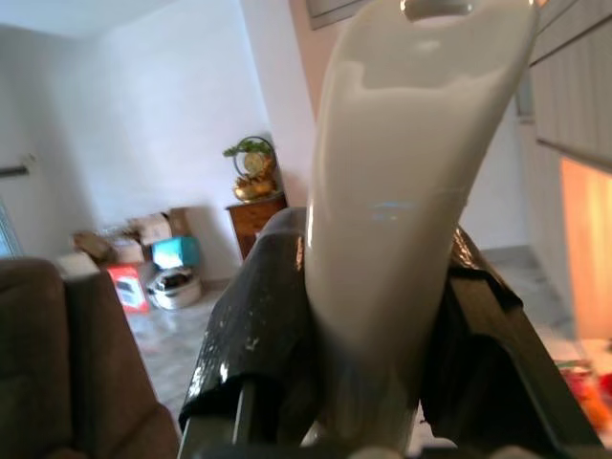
<question>Estimate the distance that separates the surface at (323, 340) and the surface at (85, 417). I need it in inches. Roughly is fine.</question>
<answer>40</answer>
<question>What depth would a depth sensor at the camera report for the surface at (56, 385), in inches? Roughly is fine.</question>
<answer>32</answer>
<question>what depth is the surface at (46, 367) at
I need it in inches. Roughly is fine.</question>
<answer>32</answer>
<question>how far between the surface at (46, 367) and the surface at (108, 430)
I need it in inches. Roughly is fine.</question>
<answer>8</answer>
<question>whether the surface at (317, 320) is farther from the viewer than the surface at (108, 430)</question>
<answer>No</answer>
<question>need distance the surface at (42, 299) to the surface at (317, 320)
I need it in inches. Roughly is fine.</question>
<answer>38</answer>
<question>For this image, determine the depth of the surface at (42, 299). I need it in inches. Roughly is fine.</question>
<answer>33</answer>
<question>Depth of the surface at (85, 417) from the viewer, in inches? Roughly is fine.</question>
<answer>34</answer>
